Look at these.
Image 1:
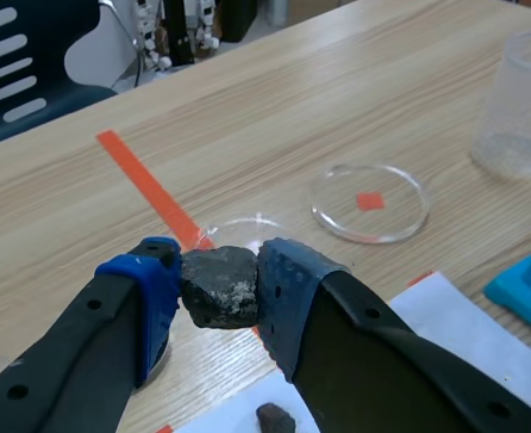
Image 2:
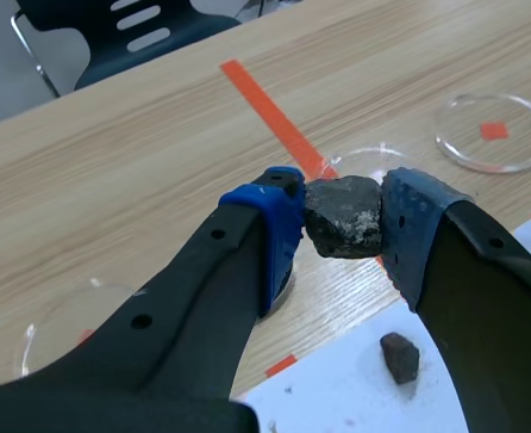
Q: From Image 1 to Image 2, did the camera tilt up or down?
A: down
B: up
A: A
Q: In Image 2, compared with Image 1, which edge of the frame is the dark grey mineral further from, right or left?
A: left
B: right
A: A
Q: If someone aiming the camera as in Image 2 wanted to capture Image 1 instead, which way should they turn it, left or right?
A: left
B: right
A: B
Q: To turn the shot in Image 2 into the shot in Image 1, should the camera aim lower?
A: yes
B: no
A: B
